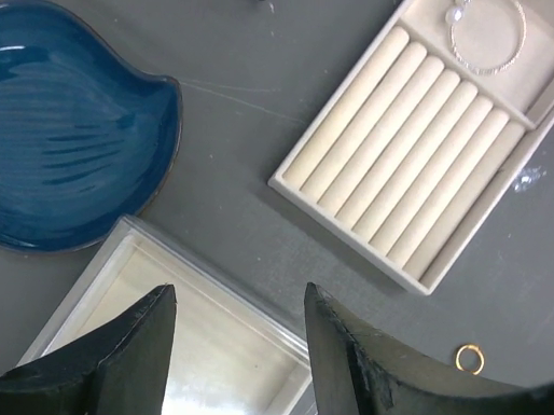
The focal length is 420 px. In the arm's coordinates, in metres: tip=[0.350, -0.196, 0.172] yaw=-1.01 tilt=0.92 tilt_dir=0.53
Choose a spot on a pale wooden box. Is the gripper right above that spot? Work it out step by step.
Pale wooden box: at (208, 339)
Going straight down, the gripper lands at: (233, 279)
Offset right in the picture ≈ -0.017 m
Offset up in the picture ≈ -0.036 m
Picture right, in the arm's axes = (cos(yaw), sin(yaw)) = (cos(-1.01), sin(-1.01)) = (0.532, -0.847)
Picture up, in the arm's axes = (-sin(yaw), cos(yaw)) = (0.847, 0.532)
Move = offset right × picture right + offset up × picture up = -0.017 × (0.532, -0.847) + (-0.036) × (0.847, 0.532) = (-0.040, -0.005) m
Goal = tip + move = (0.350, -0.196) + (-0.040, -0.005) = (0.310, -0.201) m
Length of the move = √((-0.040)² + (-0.005)²) = 0.040 m
Lined up (within 0.02 m)? 0.040 ≥ 0.02, so no
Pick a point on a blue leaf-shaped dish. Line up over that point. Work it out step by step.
Blue leaf-shaped dish: at (25, 123)
Going straight down, the gripper lands at: (233, 279)
Offset right in the picture ≈ -0.141 m
Offset up in the picture ≈ 0.106 m
Picture right, in the arm's axes = (cos(yaw), sin(yaw)) = (cos(-1.01), sin(-1.01)) = (0.532, -0.847)
Picture up, in the arm's axes = (-sin(yaw), cos(yaw)) = (0.847, 0.532)
Move = offset right × picture right + offset up × picture up = -0.141 × (0.532, -0.847) + 0.106 × (0.847, 0.532) = (0.015, 0.176) m
Goal = tip + move = (0.350, -0.196) + (0.015, 0.176) = (0.365, -0.020) m
Length of the move = √(0.015² + 0.176²) = 0.177 m
Lined up already (within 0.02 m)? 0.177 ≥ 0.02, so no
